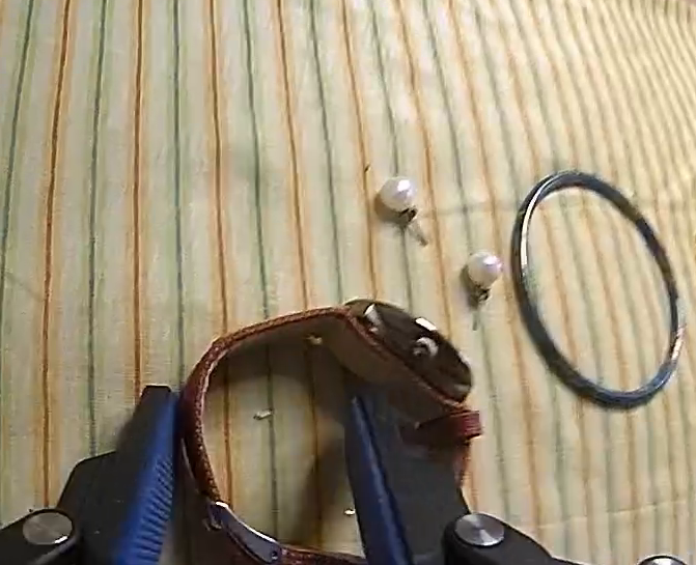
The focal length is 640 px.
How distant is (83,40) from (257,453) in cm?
10.3

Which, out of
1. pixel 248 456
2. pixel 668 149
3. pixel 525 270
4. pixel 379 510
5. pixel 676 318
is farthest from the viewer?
pixel 668 149

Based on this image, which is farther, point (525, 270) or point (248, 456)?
point (525, 270)

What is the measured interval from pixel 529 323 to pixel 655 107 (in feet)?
0.39

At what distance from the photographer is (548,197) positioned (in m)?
0.18

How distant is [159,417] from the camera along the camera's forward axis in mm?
109

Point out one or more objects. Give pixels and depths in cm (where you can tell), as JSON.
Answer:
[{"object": "dark bangle", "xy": [597, 287]}, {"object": "watch", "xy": [328, 411], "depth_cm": 13.6}]

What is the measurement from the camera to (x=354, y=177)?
0.509 ft

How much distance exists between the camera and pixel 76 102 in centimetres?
13.1

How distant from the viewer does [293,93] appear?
15.5cm

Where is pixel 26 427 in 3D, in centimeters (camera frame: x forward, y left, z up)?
(10.9, 6.0, -2.9)

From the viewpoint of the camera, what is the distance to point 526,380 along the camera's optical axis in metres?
0.16

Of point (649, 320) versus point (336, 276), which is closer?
point (336, 276)

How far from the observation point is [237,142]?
0.14 meters

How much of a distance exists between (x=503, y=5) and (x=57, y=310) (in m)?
0.17

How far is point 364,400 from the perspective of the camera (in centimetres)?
11.5

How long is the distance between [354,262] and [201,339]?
0.04 metres

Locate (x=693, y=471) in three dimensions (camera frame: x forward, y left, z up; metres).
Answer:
(0.175, -0.111, -0.060)
